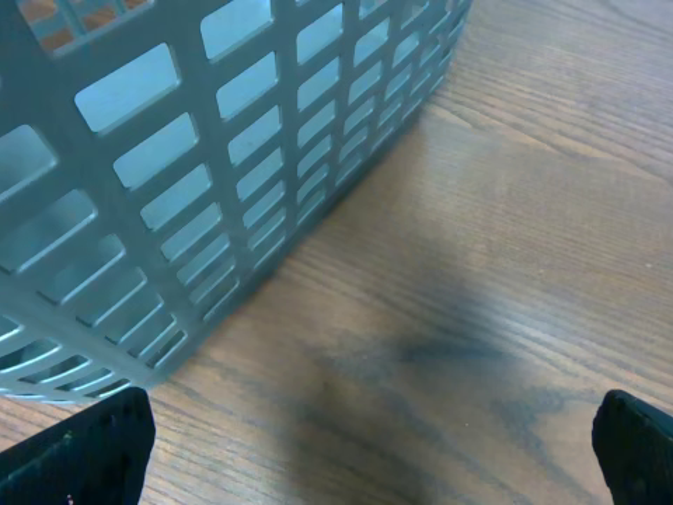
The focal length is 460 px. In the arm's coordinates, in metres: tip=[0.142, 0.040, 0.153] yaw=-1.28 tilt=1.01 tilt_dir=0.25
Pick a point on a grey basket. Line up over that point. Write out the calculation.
Grey basket: at (56, 86)
Going straight down, the gripper lands at: (346, 483)
Error right in the picture ≈ -0.067 m
Error up in the picture ≈ 0.056 m
Picture right, in the arm's axes = (cos(yaw), sin(yaw)) = (cos(-1.28), sin(-1.28)) = (0.287, -0.958)
Picture up, in the arm's axes = (-sin(yaw), cos(yaw)) = (0.958, 0.287)
Move = error right × picture right + error up × picture up = -0.067 × (0.287, -0.958) + 0.056 × (0.958, 0.287) = (0.034, 0.080) m
Goal = tip + move = (0.142, 0.040) + (0.034, 0.080) = (0.176, 0.120) m
Length of the move = √(0.034² + 0.080²) = 0.087 m
Lined up before the move (within 0.02 m)? 0.087 ≥ 0.02, so no
